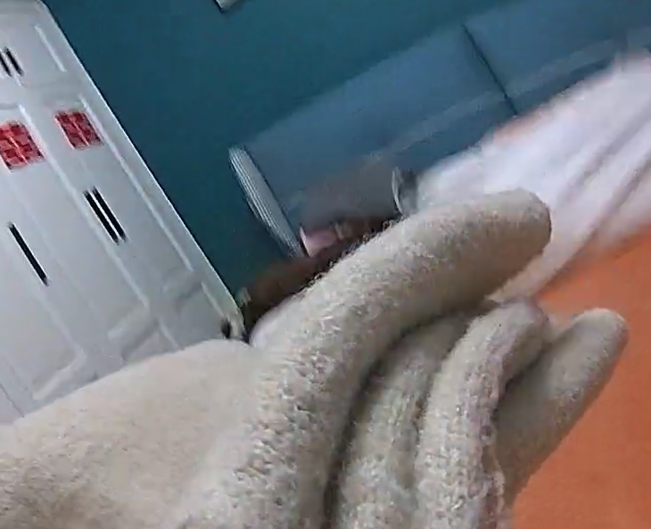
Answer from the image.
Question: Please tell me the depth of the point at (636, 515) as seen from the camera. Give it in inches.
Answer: 15.5 in

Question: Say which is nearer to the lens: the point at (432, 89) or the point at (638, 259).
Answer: the point at (638, 259)

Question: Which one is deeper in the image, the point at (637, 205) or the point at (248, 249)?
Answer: the point at (248, 249)

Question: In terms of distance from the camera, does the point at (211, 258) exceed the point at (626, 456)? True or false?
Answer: true

